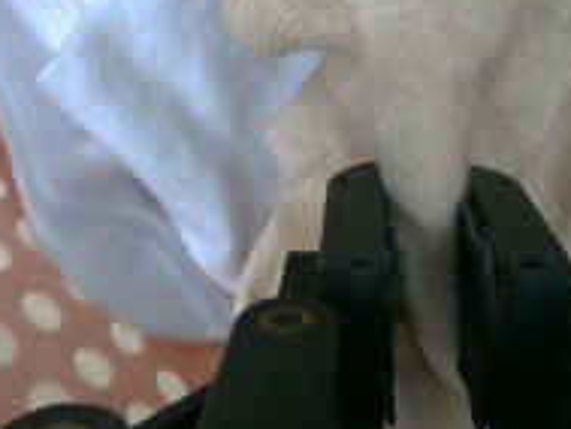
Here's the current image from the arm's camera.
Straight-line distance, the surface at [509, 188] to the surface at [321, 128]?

Looks like 4.8 centimetres.

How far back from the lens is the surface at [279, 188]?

It's 14.4 centimetres away.

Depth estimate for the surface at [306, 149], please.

Estimated at 13.7 centimetres.

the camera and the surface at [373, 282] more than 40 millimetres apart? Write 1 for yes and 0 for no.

1

